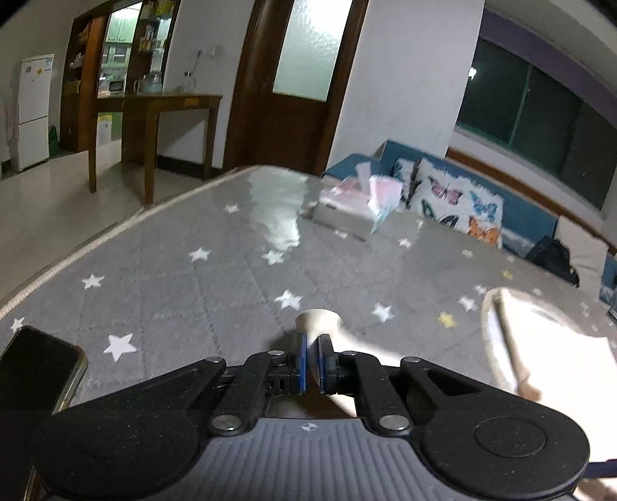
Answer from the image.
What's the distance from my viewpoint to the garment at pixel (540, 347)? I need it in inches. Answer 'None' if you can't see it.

10.5 inches

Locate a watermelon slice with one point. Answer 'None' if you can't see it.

None

